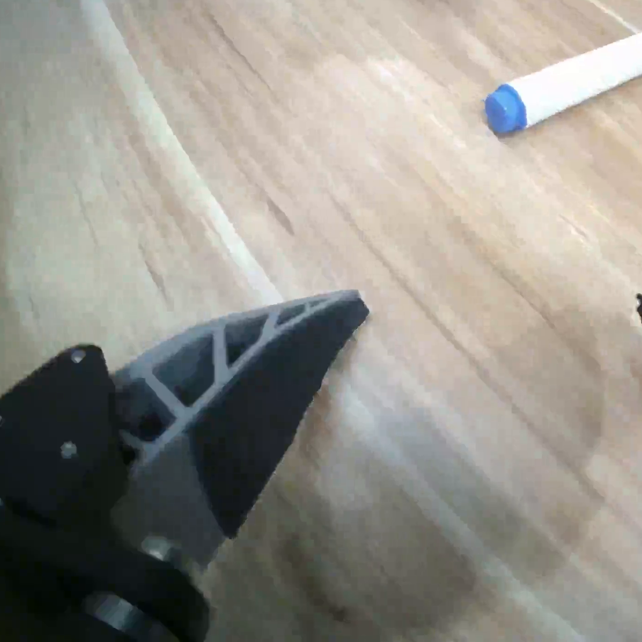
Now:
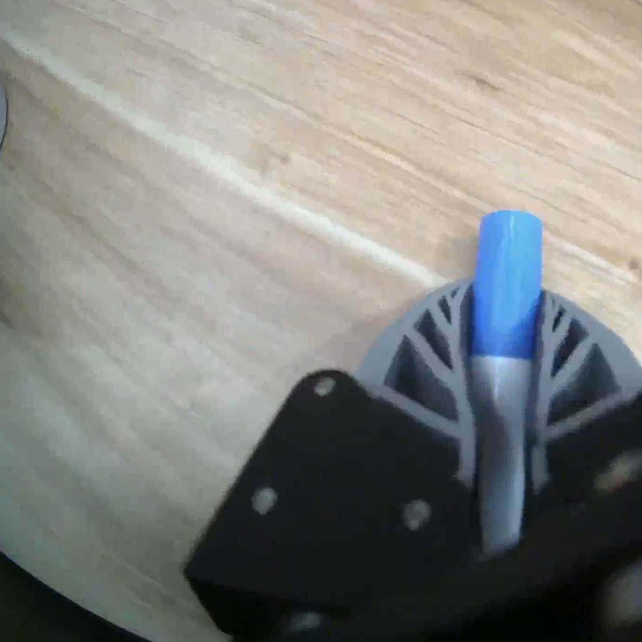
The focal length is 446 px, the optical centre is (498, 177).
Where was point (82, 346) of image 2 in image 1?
[493, 22]
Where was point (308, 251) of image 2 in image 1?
[615, 30]
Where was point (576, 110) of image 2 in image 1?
out of view
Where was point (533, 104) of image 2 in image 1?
out of view
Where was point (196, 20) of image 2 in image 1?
out of view
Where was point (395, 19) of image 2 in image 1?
out of view
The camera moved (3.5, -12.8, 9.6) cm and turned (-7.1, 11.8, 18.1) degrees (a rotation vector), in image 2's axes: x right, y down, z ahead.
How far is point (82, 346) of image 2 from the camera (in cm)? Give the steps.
Same point in image 1: (493, 22)
Lens distortion: too large to triangulate
Estimated depth: about 9.2 cm
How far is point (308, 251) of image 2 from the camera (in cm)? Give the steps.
Same point in image 1: (615, 30)
Lens distortion: small
Without the rotation = (615, 30) rotated by (7.1, -11.8, -18.1) degrees = (464, -46)
Parallax in y = -46 - 251 = -297 px
Pixels from centre = -46 - 177 = -223 px
Depth = (focal length * move down - pixels from centre * move ahead) / parallax = (446 * (-12.8) - (-223) * 9.6) / (-297) = (-5708.8 - (-2140.8)) / (-297) = -3568 / (-297) = 12.0 cm
